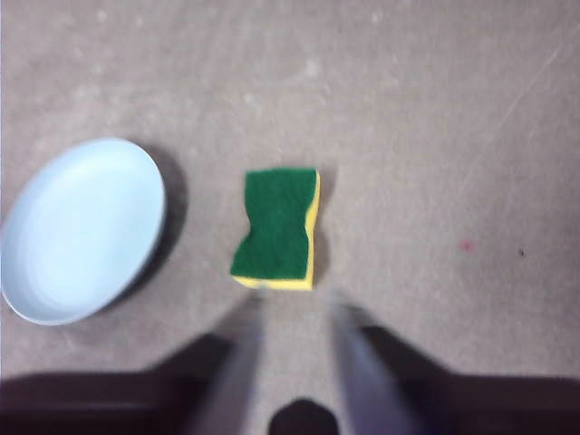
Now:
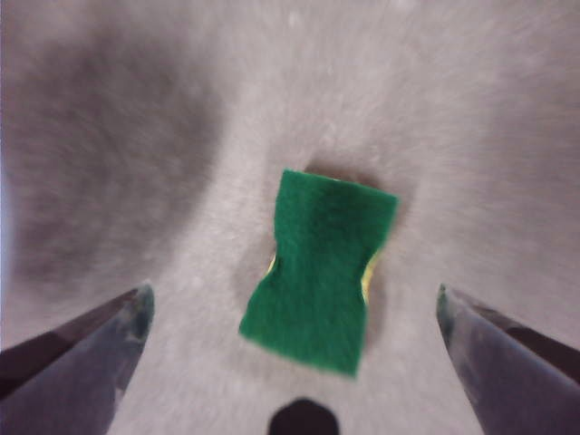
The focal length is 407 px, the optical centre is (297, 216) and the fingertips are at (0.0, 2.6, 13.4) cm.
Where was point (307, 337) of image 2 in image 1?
[272, 262]
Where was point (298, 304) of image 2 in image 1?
[264, 246]
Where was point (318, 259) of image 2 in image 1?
[273, 217]
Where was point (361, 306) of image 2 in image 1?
[304, 238]
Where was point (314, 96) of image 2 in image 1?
[267, 137]
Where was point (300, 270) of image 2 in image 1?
[263, 227]
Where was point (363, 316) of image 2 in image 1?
[307, 244]
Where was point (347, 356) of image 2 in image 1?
[298, 266]
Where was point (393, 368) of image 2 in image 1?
[339, 282]
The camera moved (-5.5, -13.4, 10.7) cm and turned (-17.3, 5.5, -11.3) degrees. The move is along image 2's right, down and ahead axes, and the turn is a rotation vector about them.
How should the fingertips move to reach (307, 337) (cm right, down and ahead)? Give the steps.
Same point in image 1: (272, 262)
Lens distortion: small
With the camera's turn undone = (272, 262) rotated by (17.3, -5.5, 11.3) degrees = (235, 129)
Disparity in y = 129 - 337 = -208 px
Pixels from centre = 129 - 216 = -87 px
Depth = (focal length × move down - pixels from centre × move ahead) / disparity = (407 × (-13.4) - (-87) × 10.7) / (-208) = (-5453.8 - (-930.9)) / (-208) = -4522.9 / (-208) = 21.7 cm
Right of the camera = (x - centre x) × depth / focal length = (307 - 297) × 21.7 / 407 = 0.5 cm
Down from the camera = (y - centre y) × depth / focal length = (337 - 216) × 21.7 / 407 = 6.5 cm
From the fingertips = (right, down, depth) - fingertips = (0.5, 6.5, 21.7) - (0.0, 2.6, 13.4) = (0.5, 3.9, 8.3) cm
Would closing now pinch that exact spot? no
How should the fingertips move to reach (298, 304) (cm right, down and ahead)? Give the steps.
Same point in image 1: (264, 246)
Lens distortion: small
With the camera's turn undone = (264, 246) rotated by (17.3, -5.5, 11.3) degrees = (230, 110)
Disparity in y = 110 - 304 = -194 px
Pixels from centre = 110 - 216 = -106 px
Depth = (focal length × move down - pixels from centre × move ahead) / disparity = (407 × (-13.4) - (-106) × 10.7) / (-194) = (-5453.8 - (-1134.2)) / (-194) = -4319.6 / (-194) = 22.3 cm
Right of the camera = (x - centre x) × depth / focal length = (298 - 297) × 22.3 / 407 = 0.1 cm
Down from the camera = (y - centre y) × depth / focal length = (304 - 216) × 22.3 / 407 = 4.8 cm
From the fingertips = (right, down, depth) - fingertips = (0.1, 4.8, 22.3) - (0.0, 2.6, 13.4) = (0.1, 2.2, 8.9) cm
Would closing now pinch that exact spot? no
